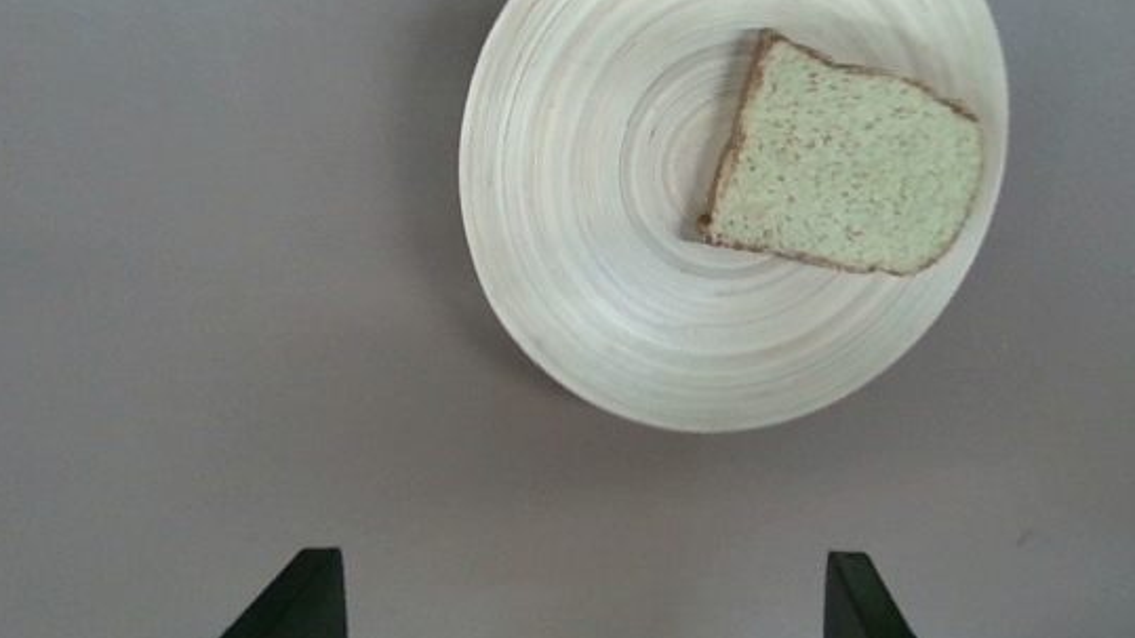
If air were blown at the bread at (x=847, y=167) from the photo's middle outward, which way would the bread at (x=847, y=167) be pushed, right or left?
right

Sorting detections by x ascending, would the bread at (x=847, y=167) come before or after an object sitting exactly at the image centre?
after

